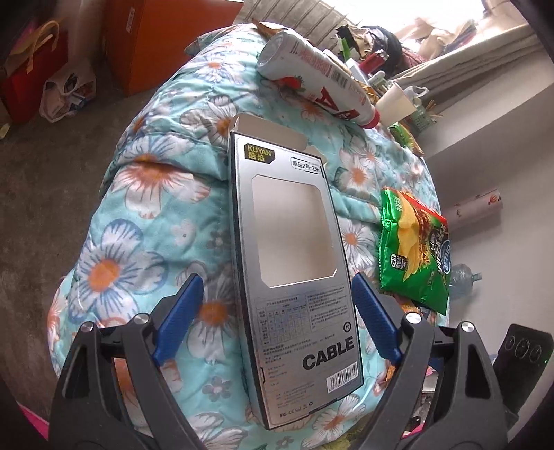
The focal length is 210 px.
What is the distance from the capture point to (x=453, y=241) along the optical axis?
134.8 centimetres

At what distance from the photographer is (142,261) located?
10.1cm

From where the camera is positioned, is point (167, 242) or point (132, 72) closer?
point (167, 242)

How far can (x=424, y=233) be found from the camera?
0.238 metres

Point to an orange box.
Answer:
(152, 42)

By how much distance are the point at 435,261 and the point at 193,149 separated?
0.318m

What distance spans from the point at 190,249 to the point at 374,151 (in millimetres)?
280

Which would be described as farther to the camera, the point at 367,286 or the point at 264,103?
the point at 264,103

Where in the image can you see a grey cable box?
[294, 263]

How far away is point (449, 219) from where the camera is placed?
1.249m

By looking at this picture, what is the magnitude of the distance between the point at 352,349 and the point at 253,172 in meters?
0.136

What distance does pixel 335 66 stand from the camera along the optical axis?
197 millimetres

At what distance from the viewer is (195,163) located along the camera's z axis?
137 millimetres

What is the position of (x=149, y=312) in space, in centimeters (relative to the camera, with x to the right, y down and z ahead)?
(-7.1, 5.1, 9.4)

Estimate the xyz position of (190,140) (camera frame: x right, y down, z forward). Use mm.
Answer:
(-64, -58, 138)

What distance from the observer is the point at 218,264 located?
0.127m

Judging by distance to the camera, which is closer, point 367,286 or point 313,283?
point 367,286

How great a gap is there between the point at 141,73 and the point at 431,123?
62.97 inches

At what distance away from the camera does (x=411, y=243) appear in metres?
0.217
